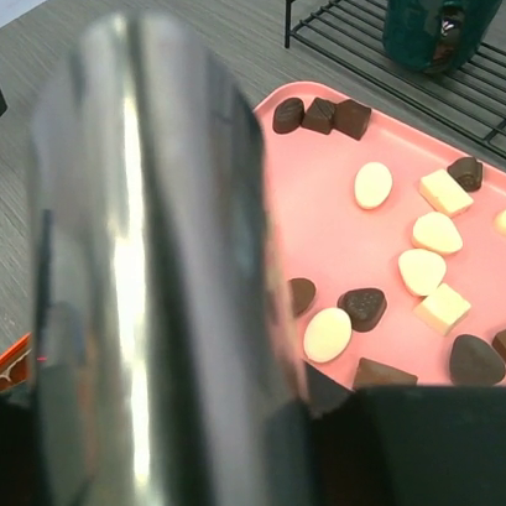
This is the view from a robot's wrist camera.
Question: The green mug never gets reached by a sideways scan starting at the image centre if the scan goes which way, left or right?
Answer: Left

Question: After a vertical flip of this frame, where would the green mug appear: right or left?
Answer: Right

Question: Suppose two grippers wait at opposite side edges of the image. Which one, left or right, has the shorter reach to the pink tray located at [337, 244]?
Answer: Right

